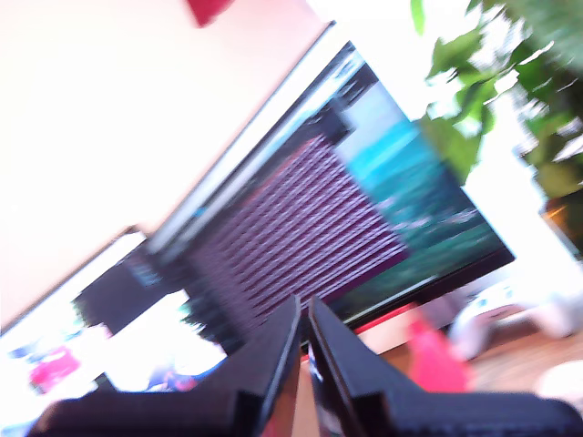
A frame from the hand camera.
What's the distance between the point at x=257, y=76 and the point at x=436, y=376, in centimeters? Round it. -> about 45 cm
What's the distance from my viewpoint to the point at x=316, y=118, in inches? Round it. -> about 21 in
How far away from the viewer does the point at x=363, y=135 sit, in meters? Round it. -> about 0.49 m
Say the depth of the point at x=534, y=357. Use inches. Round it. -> about 18 in
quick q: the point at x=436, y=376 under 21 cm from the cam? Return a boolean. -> false
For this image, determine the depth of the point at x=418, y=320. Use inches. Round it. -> about 18 in
